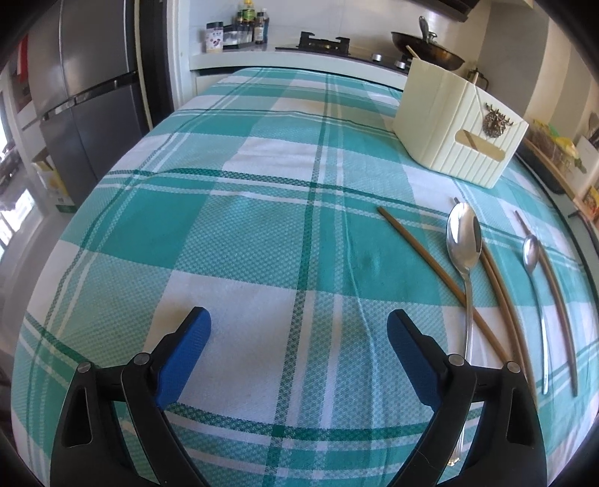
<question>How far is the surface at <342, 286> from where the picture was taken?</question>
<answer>~13.4 cm.</answer>
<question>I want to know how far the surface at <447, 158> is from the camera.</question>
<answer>~21.8 cm.</answer>
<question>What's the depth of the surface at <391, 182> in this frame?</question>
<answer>~20.4 cm.</answer>
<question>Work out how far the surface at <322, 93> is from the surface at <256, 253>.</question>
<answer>~38.3 cm.</answer>
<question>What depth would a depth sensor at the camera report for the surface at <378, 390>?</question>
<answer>~9.8 cm.</answer>
